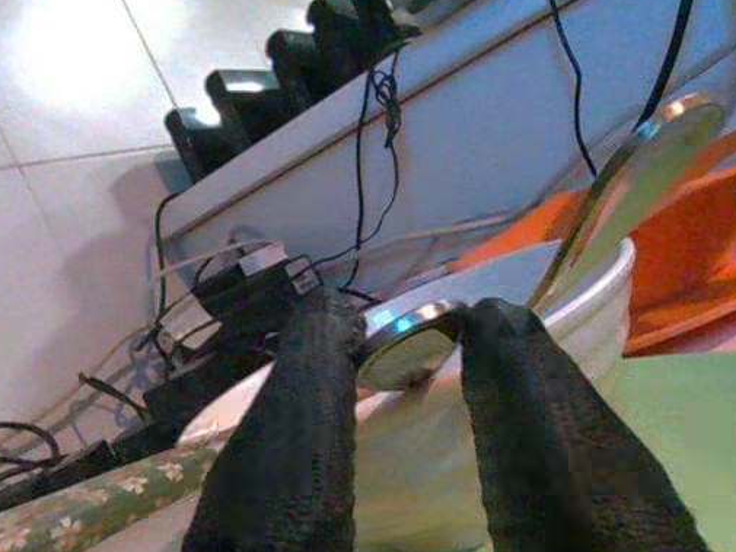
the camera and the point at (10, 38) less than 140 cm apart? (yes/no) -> Yes.
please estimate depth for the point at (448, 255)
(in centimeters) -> About 58.0 cm.
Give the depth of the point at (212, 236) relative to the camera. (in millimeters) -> About 747 mm.
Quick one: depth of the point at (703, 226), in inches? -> About 11.4 in.
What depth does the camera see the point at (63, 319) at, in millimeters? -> About 631 mm.
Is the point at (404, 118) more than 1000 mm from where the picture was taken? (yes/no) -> No.
